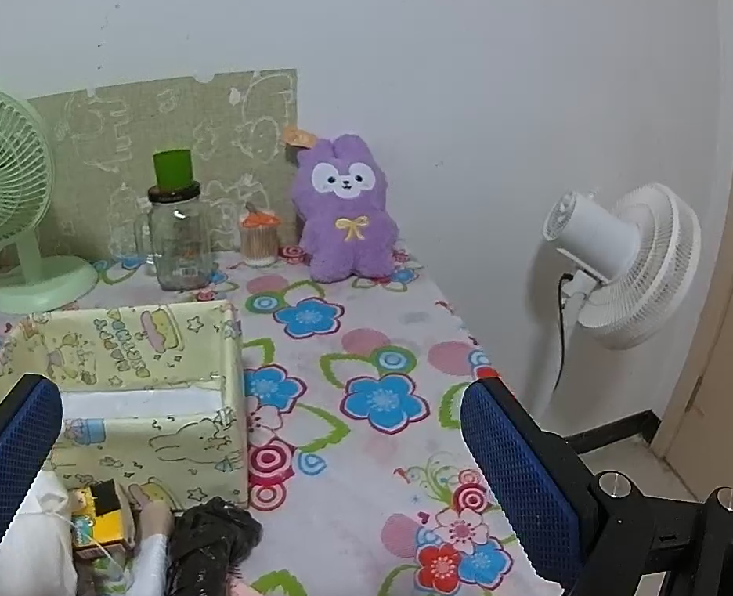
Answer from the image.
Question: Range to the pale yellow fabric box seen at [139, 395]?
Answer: around 0.407 m

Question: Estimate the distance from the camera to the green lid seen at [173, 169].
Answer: around 0.565 m

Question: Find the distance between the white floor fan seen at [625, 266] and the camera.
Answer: around 0.721 m

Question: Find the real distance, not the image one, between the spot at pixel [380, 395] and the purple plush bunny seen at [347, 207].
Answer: around 0.295 m

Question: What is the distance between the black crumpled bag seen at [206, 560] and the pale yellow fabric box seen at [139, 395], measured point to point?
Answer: around 0.215 m

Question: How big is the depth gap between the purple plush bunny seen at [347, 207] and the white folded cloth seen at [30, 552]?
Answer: around 0.455 m

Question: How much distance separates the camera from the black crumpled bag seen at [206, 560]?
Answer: around 0.240 m

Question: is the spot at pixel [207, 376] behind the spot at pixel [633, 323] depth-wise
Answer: no

